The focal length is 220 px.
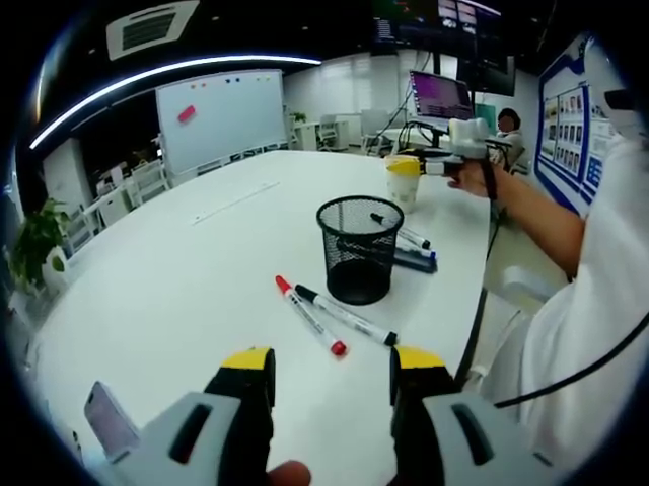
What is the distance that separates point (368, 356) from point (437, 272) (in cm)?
15.9

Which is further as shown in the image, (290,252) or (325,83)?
(325,83)

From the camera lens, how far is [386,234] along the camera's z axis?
0.614ft

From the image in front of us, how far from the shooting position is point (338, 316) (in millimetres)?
222

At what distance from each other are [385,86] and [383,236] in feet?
17.358

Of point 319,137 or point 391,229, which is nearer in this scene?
point 391,229

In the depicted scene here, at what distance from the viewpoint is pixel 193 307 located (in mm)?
244

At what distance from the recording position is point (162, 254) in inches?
14.09

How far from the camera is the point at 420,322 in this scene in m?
0.212

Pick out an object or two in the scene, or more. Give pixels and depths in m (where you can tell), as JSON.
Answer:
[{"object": "black mesh pen holder", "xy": [360, 247]}, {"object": "red-capped marker", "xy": [308, 316], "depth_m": 0.219}, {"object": "whiteboard", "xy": [220, 115], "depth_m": 1.031}, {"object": "black-capped marker", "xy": [344, 315], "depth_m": 0.219}]

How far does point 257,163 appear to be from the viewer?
3.151 ft

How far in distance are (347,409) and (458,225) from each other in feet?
1.242

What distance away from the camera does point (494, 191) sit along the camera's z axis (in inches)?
12.76

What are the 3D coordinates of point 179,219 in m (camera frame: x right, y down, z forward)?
(-0.440, -0.079, 0.499)

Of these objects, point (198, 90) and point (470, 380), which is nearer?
point (470, 380)

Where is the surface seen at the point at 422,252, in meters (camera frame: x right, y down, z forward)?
(0.132, 0.009, 0.294)

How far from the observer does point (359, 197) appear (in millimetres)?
252

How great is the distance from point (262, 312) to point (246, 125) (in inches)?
55.48
